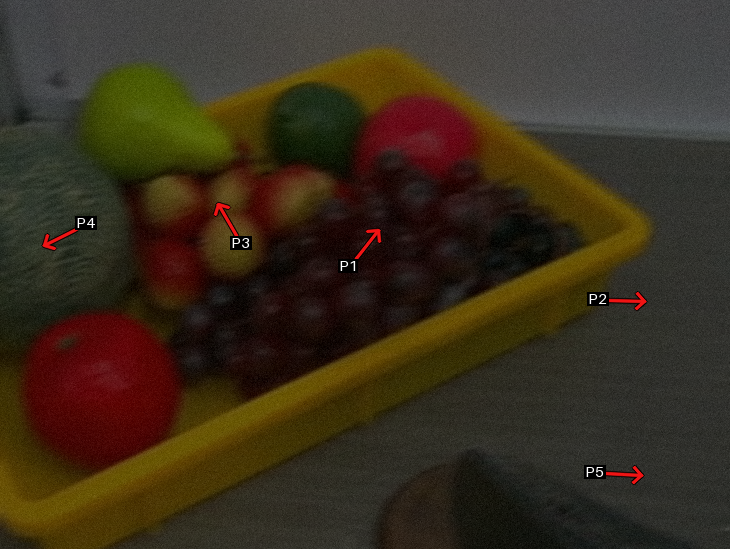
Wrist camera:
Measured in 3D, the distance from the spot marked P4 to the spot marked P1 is 6.4 inches.
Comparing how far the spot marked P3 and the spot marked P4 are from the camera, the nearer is the spot marked P4.
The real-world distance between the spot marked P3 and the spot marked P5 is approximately 10.2 inches.
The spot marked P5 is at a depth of 19.1 inches.
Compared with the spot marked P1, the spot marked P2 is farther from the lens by 4.3 inches.
